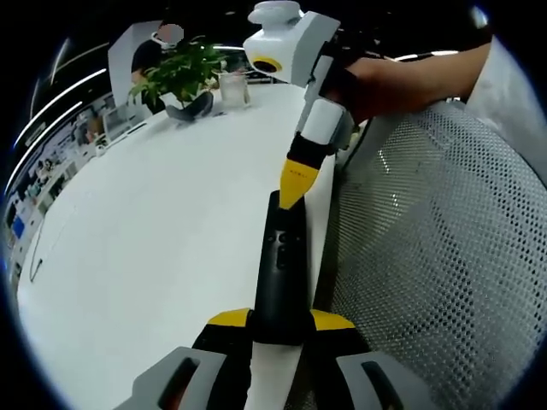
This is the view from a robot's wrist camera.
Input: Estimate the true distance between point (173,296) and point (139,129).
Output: Close to 92.6 cm.
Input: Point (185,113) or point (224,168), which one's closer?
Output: Point (224,168) is closer.
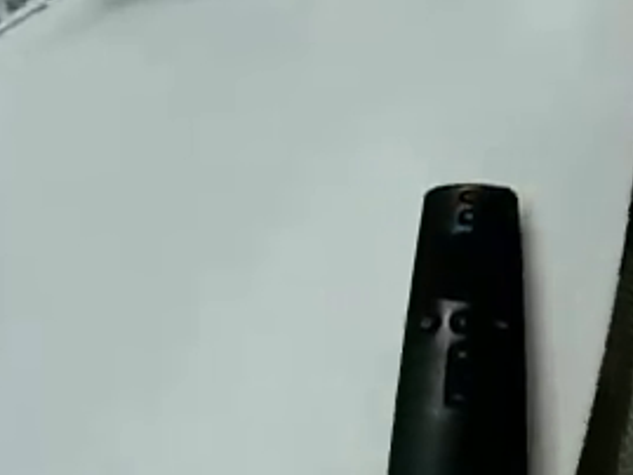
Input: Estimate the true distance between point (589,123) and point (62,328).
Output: Close to 28.4 cm.
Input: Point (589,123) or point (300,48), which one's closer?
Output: Point (589,123) is closer.
